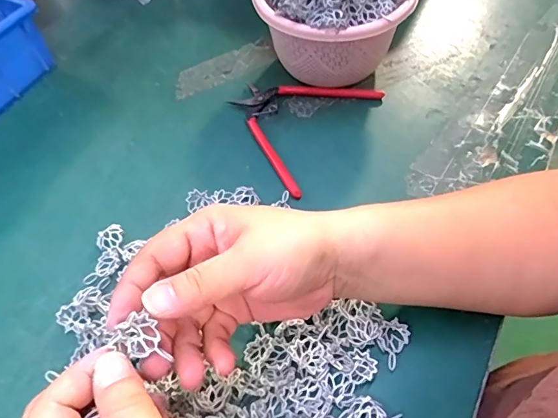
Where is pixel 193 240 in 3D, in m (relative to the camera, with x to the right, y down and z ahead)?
(-0.045, 0.016, 0.226)

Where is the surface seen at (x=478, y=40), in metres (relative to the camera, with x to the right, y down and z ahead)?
(0.219, -0.185, 0.471)

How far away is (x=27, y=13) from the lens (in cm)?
43.8

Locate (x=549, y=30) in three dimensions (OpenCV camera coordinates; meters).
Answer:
(0.298, -0.197, 0.476)

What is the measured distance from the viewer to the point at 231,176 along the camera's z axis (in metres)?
0.392

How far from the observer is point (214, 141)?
16.30 inches

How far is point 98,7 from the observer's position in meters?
0.556

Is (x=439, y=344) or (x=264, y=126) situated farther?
(x=264, y=126)

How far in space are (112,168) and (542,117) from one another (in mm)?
408

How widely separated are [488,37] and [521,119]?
123 millimetres

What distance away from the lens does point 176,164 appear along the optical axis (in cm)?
40.1

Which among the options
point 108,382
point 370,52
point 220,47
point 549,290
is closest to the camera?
point 108,382

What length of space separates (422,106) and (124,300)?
0.338m

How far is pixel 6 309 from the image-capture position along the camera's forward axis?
0.331 meters

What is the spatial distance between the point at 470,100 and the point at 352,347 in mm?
278

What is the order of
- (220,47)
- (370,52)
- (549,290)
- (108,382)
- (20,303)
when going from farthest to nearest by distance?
1. (220,47)
2. (370,52)
3. (20,303)
4. (549,290)
5. (108,382)

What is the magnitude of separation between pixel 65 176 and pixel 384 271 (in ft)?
1.008

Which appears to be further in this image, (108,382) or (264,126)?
(264,126)

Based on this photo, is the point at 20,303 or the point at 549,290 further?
the point at 20,303

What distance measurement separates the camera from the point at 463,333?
29.9 cm

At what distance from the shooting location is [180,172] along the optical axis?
0.396 m

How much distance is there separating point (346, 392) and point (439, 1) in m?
0.462

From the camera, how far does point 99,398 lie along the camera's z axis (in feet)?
0.607
